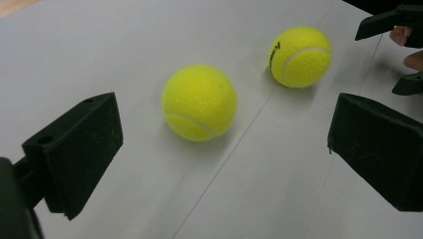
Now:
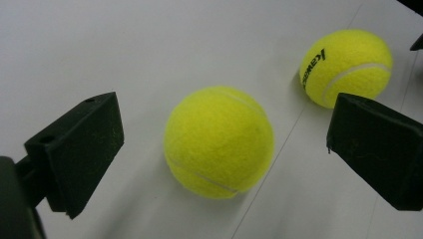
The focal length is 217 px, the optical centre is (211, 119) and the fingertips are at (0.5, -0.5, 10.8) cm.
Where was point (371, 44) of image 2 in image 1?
[310, 34]
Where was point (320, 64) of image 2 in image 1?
[277, 52]
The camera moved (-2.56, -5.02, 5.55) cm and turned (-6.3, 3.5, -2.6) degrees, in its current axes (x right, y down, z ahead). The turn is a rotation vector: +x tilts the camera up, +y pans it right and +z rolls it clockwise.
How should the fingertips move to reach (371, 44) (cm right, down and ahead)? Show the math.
Same point in image 1: (310, 34)
Lens distortion: small
Corrected for the turn = (310, 34) rotated by (6.3, -3.5, 2.6) degrees = (303, 12)
Parallax in x = 303 - 371 = -68 px
Pixels from centre = 303 - 211 = 92 px
Depth = (focal length · move right - pixels from centre · move ahead) / parallax = (217 · (-2.56) - 92 · 5.55) / (-68) = (-555.52 - 510.6) / (-68) = -1066.12 / (-68) = 15.7 cm
Right of the camera = (x - centre x) · depth / focal length = (371 - 211) · 15.7 / 217 = 11.6 cm
Down from the camera = (y - centre y) · depth / focal length = (44 - 119) · 15.7 / 217 = -5.4 cm
Offset = (right, down, depth) - fingertips = (11.6, -5.4, 15.7) - (0.5, -0.5, 10.8) = (11.1, -4.9, 4.9) cm
Between the fingers? no
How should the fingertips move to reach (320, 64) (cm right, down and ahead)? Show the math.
Same point in image 1: (277, 52)
Lens distortion: small
Corrected for the turn = (277, 52) rotated by (6.3, -3.5, 2.6) degrees = (269, 29)
Parallax in x = 269 - 320 = -51 px
Pixels from centre = 269 - 211 = 58 px
Depth = (focal length · move right - pixels from centre · move ahead) / parallax = (217 · (-2.56) - 58 · 5.55) / (-51) = (-555.52 - 321.9) / (-51) = -877.42 / (-51) = 17.2 cm
Right of the camera = (x - centre x) · depth / focal length = (320 - 211) · 17.2 / 217 = 8.6 cm
Down from the camera = (y - centre y) · depth / focal length = (64 - 119) · 17.2 / 217 = -4.4 cm
Offset = (right, down, depth) - fingertips = (8.6, -4.4, 17.2) - (0.5, -0.5, 10.8) = (8.1, -3.9, 6.4) cm
Between the fingers? no
